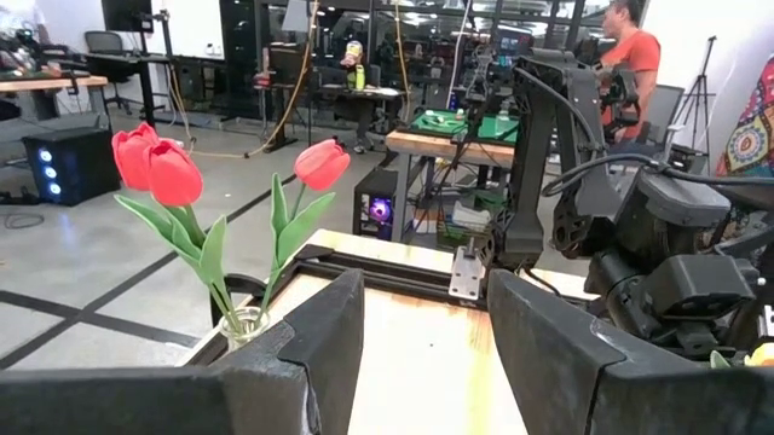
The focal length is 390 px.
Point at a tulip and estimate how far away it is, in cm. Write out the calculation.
Location: (175, 181)
Opposite edges: (151, 146), (189, 203)
Size in the image = sqrt((189 - 151)^2 + (203 - 146)^2) = 69 px
True size ≈ 4.4 cm
Depth = focal length * true size / size in the image = 390 * 4.4 / 69 = 24.9 cm
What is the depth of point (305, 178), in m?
0.329
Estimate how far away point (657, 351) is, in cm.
6.2
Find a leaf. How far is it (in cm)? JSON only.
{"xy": [294, 235], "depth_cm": 35.8}
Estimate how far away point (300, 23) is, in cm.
445.2
